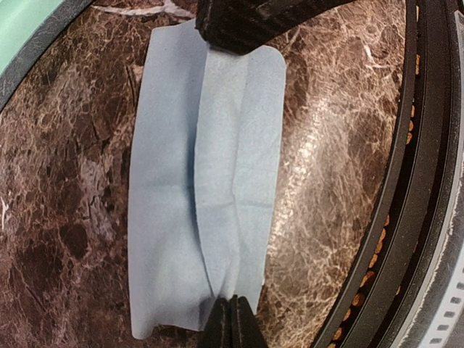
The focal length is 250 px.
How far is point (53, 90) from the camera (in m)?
0.10
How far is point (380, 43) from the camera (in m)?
0.11
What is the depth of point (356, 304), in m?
0.11
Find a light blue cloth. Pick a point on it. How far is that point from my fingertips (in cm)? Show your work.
Where the fingertips would meet: at (231, 306), depth: about 9.2 cm
Light blue cloth: at (184, 264), depth: about 9.8 cm
Forward = object depth - fingertip depth = 9.8 - 9.2 = 0.6 cm
Right of the fingertips: about -2.0 cm
Down from the fingertips: about -1.7 cm
Straight-line distance = sqrt(forward^2 + right^2 + down^2) = sqrt(0.6^2 + (-2.0)^2 + (-1.7)^2) = 2.7 cm
